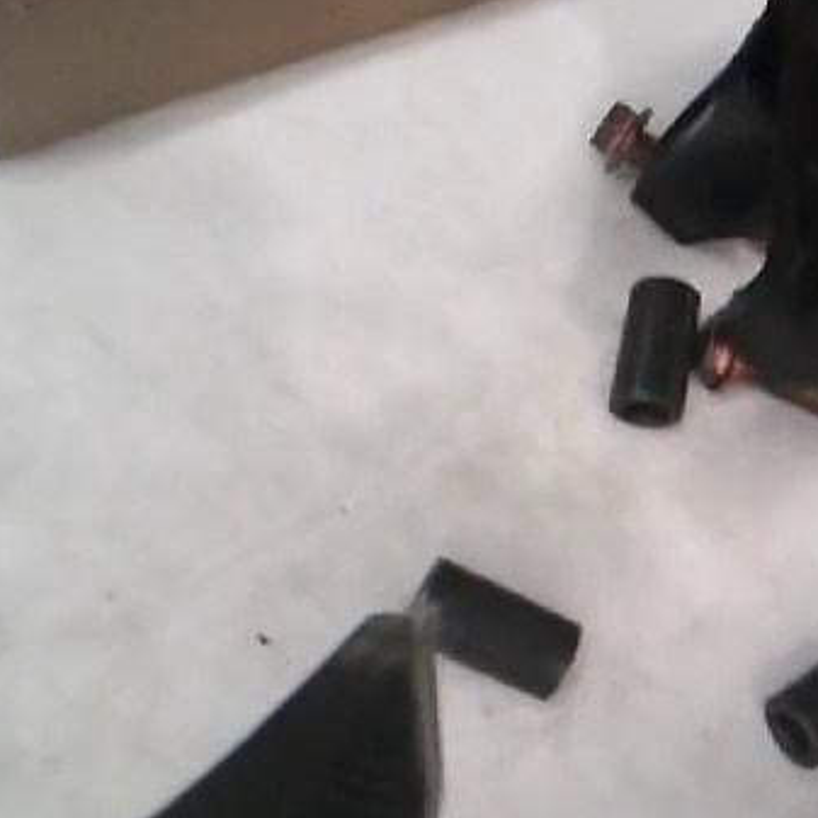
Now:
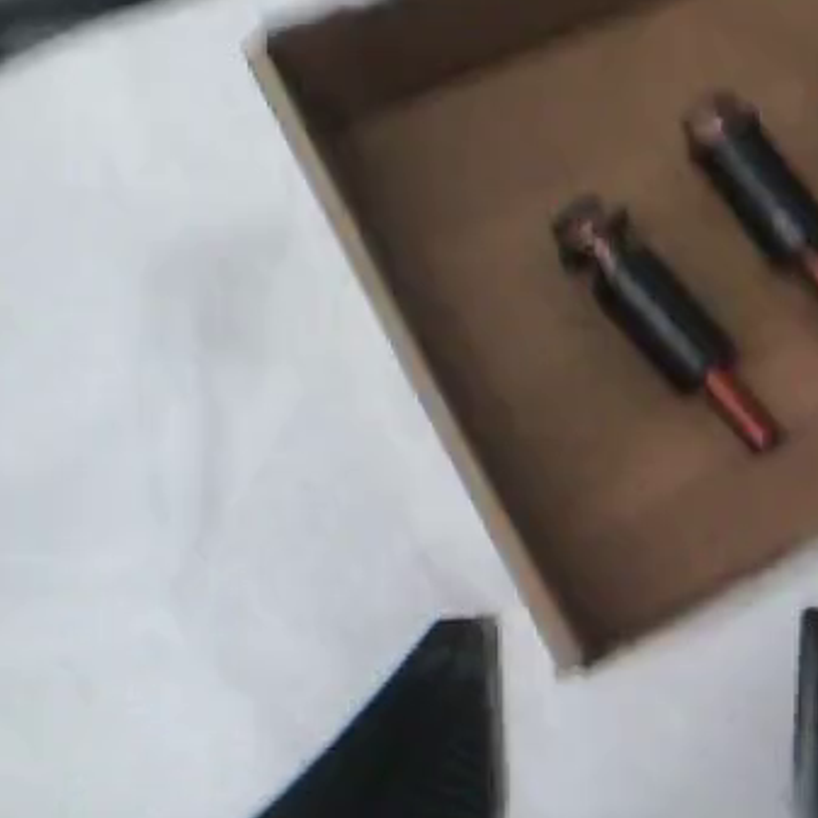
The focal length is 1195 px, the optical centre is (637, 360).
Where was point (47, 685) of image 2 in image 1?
out of view
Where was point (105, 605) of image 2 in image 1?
out of view
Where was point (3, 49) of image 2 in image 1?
out of view
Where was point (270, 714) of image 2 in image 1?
out of view
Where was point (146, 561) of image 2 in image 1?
out of view
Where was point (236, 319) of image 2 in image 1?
out of view
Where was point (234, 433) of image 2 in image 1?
out of view
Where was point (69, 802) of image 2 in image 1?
out of view
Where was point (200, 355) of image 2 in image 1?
out of view
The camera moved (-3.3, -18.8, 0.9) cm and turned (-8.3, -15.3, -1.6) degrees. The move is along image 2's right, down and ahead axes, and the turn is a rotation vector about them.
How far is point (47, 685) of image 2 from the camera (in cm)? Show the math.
Same point in image 1: out of view, so can't triangulate
Estimated depth ≈ 27.1 cm
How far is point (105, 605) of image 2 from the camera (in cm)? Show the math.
Same point in image 1: out of view, so can't triangulate
Estimated depth ≈ 27.7 cm
